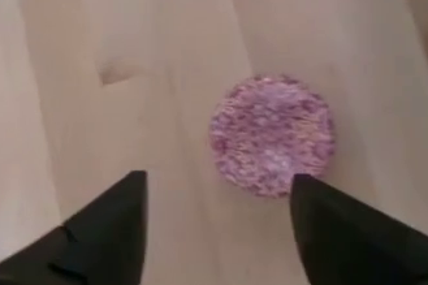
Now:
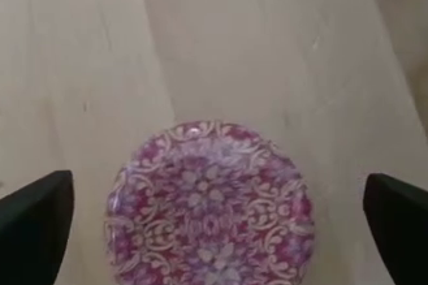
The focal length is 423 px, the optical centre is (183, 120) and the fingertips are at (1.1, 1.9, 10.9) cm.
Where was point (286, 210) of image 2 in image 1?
[318, 126]
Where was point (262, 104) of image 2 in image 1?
[311, 57]
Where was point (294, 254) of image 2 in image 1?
[322, 152]
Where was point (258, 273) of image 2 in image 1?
[300, 163]
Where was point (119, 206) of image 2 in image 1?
[217, 124]
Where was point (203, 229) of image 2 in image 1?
[267, 138]
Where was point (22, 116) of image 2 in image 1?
[155, 74]
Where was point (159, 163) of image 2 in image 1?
[240, 99]
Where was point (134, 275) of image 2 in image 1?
[226, 163]
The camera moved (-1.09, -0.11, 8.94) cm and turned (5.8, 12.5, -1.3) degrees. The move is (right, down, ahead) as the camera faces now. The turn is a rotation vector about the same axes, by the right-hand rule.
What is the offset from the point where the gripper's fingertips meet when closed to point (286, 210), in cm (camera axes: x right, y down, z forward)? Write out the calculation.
Same point in image 1: (318, 126)
Lens distortion: small
Corrected for the turn = (318, 126) rotated by (-5.8, -12.5, 1.3) degrees = (221, 170)
Shift in x = 221 - 286 = -65 px
Pixels from centre = 221 - 183 = 38 px
Depth = (focal length · move right - pixels from centre · move ahead) / shift = (423 · (-1.09) - 38 · 8.94) / (-65) = (-461.07 - 339.72) / (-65) = -800.79 / (-65) = 12.3 cm
Right of the camera = (x - centre x) · depth / focal length = (286 - 183) · 12.3 / 423 = 3.0 cm
Down from the camera = (y - centre y) · depth / focal length = (210 - 120) · 12.3 / 423 = 2.6 cm
Offset = (right, down, depth) - fingertips = (3.0, 2.6, 12.3) - (1.1, 1.9, 10.9) = (1.9, 0.7, 1.4) cm
Between the fingers? maybe
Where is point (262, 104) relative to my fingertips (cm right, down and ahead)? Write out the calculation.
Same point in image 1: (311, 57)
Lens distortion: small
Corrected for the turn = (311, 57) rotated by (-5.8, -12.5, 1.3) degrees = (215, 104)
Shift in x = 215 - 262 = -47 px
Pixels from centre = 215 - 183 = 32 px
Depth = (focal length · move right - pixels from centre · move ahead) / shift = (423 · (-1.09) - 32 · 8.94) / (-47) = (-461.07 - 286.08) / (-47) = -747.15 / (-47) = 15.9 cm
Right of the camera = (x - centre x) · depth / focal length = (262 - 183) · 15.9 / 423 = 3.0 cm
Down from the camera = (y - centre y) · depth / focal length = (104 - 120) · 15.9 / 423 = -0.6 cm
Offset = (right, down, depth) - fingertips = (3.0, -0.6, 15.9) - (1.1, 1.9, 10.9) = (1.9, -2.5, 5.0) cm
Between the fingers? no
